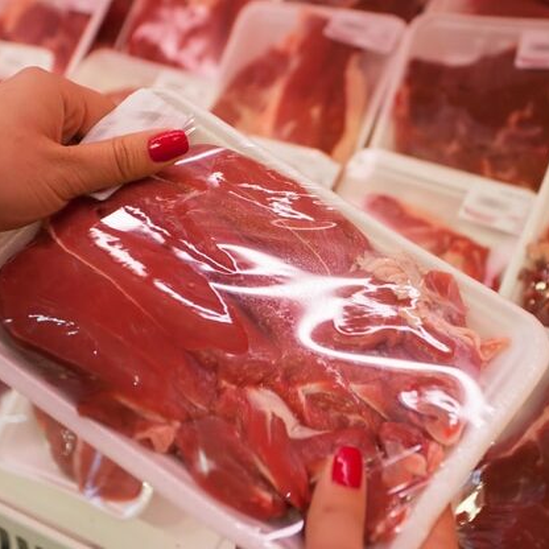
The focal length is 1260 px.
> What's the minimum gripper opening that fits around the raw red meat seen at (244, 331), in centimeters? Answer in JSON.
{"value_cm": 16}
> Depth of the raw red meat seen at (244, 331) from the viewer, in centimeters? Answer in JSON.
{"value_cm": 67}
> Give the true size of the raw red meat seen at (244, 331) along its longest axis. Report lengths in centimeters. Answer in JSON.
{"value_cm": 25}
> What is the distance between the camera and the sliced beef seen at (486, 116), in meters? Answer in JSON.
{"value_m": 0.98}
